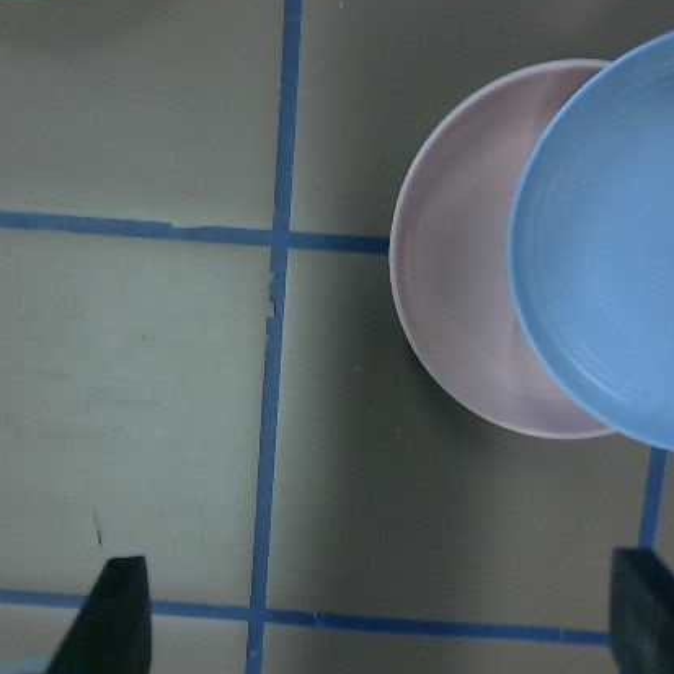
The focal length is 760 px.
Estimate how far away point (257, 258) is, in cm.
45.2
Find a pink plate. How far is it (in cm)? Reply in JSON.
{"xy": [447, 258], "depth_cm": 43.9}
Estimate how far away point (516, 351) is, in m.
0.452
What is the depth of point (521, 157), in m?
0.433
